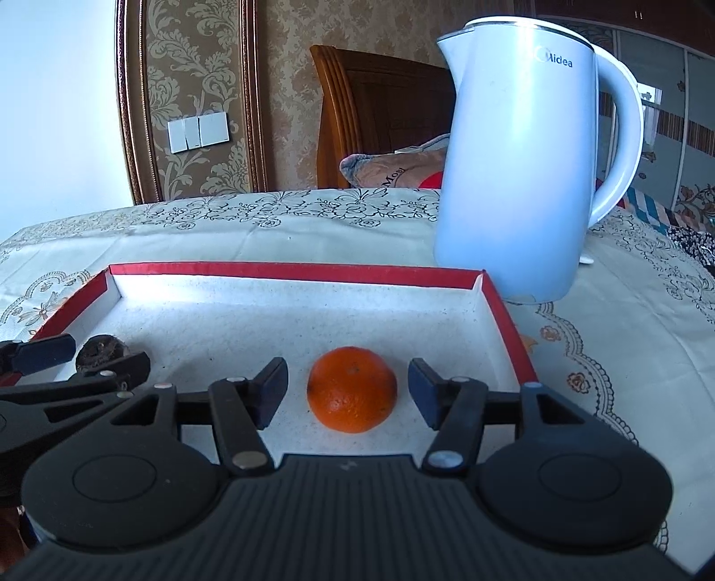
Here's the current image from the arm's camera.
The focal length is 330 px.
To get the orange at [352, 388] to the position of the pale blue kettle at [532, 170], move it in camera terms 0.139 metres right, 0.133 metres up and 0.072 metres forward.
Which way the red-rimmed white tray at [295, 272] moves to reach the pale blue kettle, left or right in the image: right.
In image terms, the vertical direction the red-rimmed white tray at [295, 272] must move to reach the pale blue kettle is up.
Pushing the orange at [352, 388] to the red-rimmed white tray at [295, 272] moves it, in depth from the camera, farther
